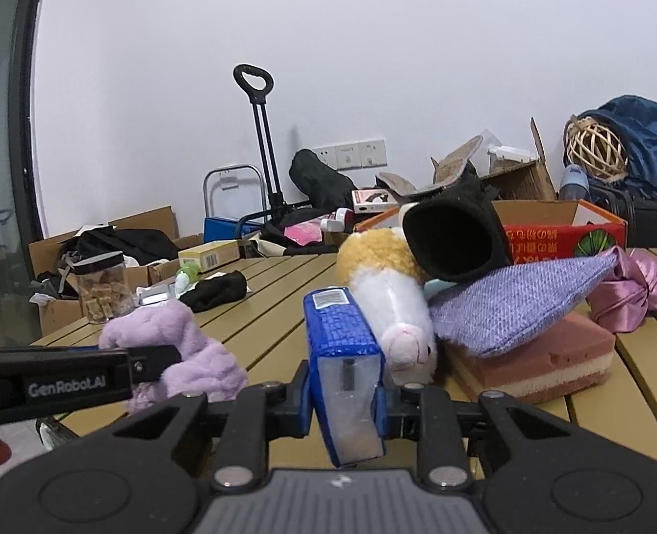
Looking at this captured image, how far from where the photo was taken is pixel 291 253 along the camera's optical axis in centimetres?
80.8

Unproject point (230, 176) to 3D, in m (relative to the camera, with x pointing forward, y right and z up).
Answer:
(1.439, -0.405, 0.376)

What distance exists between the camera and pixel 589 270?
15.3 centimetres

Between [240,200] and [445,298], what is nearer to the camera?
[445,298]

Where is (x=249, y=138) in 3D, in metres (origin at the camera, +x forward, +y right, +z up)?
(1.353, -0.314, 0.507)

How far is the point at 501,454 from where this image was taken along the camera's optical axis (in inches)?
2.44

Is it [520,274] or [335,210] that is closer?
[520,274]

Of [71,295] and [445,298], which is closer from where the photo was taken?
[445,298]

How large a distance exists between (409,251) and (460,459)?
0.620 ft

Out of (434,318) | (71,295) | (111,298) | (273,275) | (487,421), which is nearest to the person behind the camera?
(487,421)

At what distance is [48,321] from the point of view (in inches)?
50.33

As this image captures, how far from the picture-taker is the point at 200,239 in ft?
4.98

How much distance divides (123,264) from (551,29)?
1.33 metres

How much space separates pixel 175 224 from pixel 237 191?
15.51 inches

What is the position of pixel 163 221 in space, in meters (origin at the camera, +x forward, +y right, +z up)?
(1.583, -0.775, 0.219)

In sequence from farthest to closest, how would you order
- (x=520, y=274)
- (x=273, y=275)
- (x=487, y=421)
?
(x=273, y=275) > (x=520, y=274) > (x=487, y=421)

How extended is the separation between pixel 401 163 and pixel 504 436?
3.908 ft

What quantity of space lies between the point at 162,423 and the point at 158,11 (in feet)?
6.33

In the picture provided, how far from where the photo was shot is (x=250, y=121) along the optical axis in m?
1.33

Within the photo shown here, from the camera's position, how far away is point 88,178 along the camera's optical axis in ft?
5.48

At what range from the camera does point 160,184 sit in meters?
1.58

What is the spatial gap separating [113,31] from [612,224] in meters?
2.23

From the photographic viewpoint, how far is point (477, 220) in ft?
0.66
